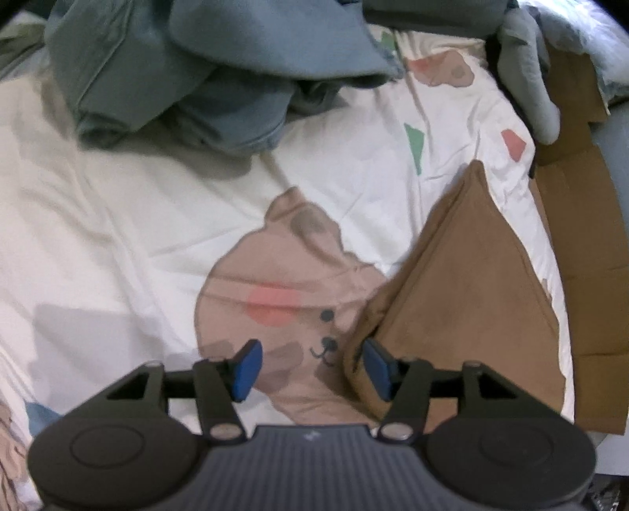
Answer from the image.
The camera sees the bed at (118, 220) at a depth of 6 inches.
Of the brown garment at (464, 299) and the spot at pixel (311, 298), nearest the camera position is the spot at pixel (311, 298).
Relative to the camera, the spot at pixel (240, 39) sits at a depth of 4 inches.
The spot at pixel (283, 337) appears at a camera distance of 8 inches.
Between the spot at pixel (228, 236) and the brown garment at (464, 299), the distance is 10 inches.
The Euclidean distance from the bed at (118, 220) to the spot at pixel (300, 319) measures 6 inches.
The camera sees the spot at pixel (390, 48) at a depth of 12 inches.
